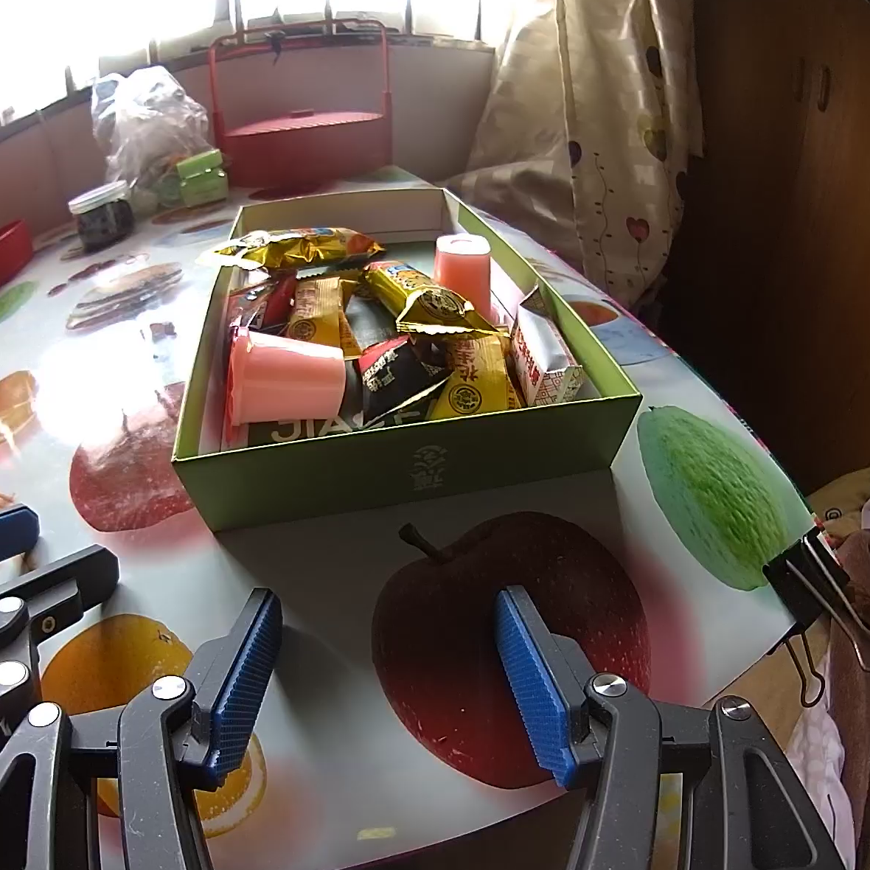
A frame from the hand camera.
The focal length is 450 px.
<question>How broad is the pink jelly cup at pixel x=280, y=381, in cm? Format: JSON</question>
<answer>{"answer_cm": 4}</answer>
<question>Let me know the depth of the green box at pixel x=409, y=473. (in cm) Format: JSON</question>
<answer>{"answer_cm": 14}</answer>
